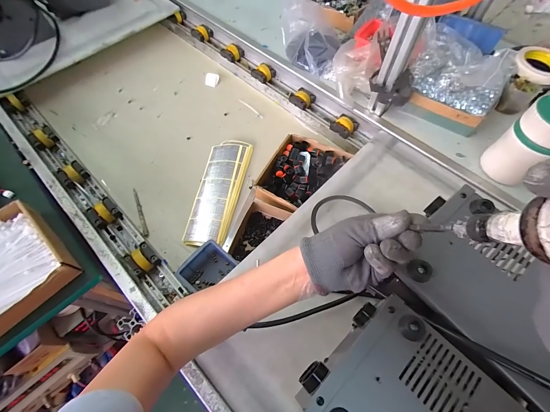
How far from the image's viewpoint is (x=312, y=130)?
0.745 m

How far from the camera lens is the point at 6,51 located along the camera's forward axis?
0.734 meters

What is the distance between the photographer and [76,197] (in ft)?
1.974

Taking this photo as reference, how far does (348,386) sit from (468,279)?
184 mm

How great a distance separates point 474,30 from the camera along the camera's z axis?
0.650 m

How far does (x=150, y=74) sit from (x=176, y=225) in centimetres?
60.5

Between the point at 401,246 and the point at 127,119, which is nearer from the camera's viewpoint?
the point at 401,246

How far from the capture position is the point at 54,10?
34.24 inches

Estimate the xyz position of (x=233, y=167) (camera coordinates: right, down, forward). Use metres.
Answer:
(-0.102, -0.094, 0.671)

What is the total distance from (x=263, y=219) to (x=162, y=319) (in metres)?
0.316

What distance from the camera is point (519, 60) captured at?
0.644 meters

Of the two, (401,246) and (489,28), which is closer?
(401,246)

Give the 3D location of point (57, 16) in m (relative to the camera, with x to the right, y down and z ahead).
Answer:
(-0.710, -0.619, 0.892)

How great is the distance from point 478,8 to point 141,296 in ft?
3.704

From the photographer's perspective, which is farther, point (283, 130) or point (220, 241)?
point (283, 130)

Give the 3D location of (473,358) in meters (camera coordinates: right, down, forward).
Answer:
(0.204, 0.157, 0.281)

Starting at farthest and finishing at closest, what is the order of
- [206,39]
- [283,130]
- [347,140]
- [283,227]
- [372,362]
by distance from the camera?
[206,39]
[283,130]
[347,140]
[283,227]
[372,362]

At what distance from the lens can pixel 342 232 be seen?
0.268m

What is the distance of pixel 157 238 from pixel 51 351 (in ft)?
1.176

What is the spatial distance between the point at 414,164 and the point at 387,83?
7.23 inches

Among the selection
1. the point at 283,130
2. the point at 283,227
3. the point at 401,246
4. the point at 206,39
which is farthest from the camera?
the point at 206,39

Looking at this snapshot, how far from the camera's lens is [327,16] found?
808 mm

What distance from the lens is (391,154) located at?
2.004 ft
